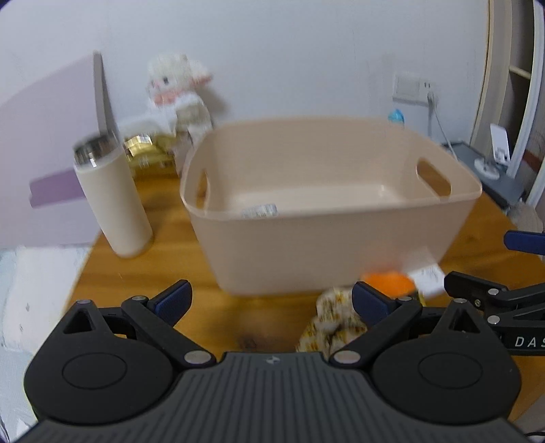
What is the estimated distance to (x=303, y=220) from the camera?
163 millimetres

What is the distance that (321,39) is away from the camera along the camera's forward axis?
1.568 ft

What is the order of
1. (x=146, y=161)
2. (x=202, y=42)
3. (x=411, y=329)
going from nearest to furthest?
(x=411, y=329) < (x=146, y=161) < (x=202, y=42)

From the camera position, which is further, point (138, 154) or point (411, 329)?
point (138, 154)

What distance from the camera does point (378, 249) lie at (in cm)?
19.5

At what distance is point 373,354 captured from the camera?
60 mm

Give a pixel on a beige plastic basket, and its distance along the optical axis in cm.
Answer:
(340, 252), 19.1 cm

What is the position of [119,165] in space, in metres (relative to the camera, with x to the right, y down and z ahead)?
(-0.161, -0.058, 0.225)

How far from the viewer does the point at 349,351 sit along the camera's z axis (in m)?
0.062

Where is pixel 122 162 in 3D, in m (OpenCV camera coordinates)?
(-0.161, -0.063, 0.231)

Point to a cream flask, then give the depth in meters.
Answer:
[112,201], 0.234 meters

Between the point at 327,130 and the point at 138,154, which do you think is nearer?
the point at 327,130

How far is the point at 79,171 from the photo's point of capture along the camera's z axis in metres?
0.200

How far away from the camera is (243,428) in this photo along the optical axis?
1.44 inches

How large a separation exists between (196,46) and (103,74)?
251 mm

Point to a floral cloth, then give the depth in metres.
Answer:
(332,322), 0.195 metres

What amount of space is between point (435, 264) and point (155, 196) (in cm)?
40.9

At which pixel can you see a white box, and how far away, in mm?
(425, 280), 228 mm

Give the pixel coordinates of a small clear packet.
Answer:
(259,210)

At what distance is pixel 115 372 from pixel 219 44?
61.2 cm

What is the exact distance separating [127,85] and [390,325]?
0.683 meters

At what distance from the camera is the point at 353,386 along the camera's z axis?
48 millimetres
